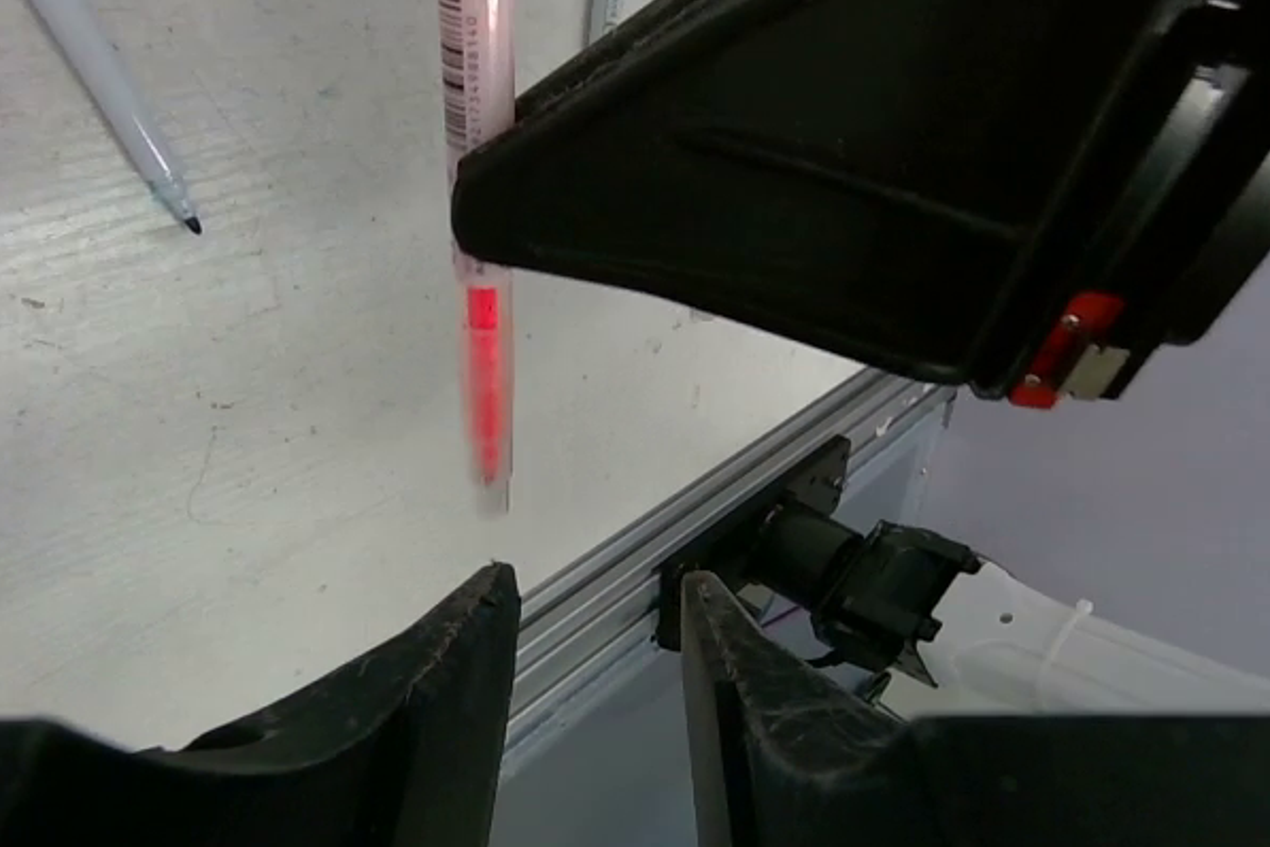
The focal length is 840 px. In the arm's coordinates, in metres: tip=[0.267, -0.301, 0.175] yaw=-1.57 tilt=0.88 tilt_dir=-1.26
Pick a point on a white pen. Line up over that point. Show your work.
White pen: at (115, 92)
Spot straight below the gripper: (182, 329)
Offset right in the picture ≈ 0.002 m
Offset up in the picture ≈ 0.061 m
Picture right, in the arm's axes = (cos(yaw), sin(yaw)) = (cos(-1.57), sin(-1.57)) = (0.001, -1.000)
Picture up, in the arm's axes = (-sin(yaw), cos(yaw)) = (1.000, 0.001)
Move = offset right × picture right + offset up × picture up = 0.002 × (0.001, -1.000) + 0.061 × (1.000, 0.001) = (0.061, -0.002) m
Target = tip + move = (0.267, -0.301) + (0.061, -0.002) = (0.328, -0.303) m
Distance to move = √(0.061² + (-0.002)²) = 0.061 m
Lined up before moving (within 0.02 m)? 0.061 ≥ 0.02, so no
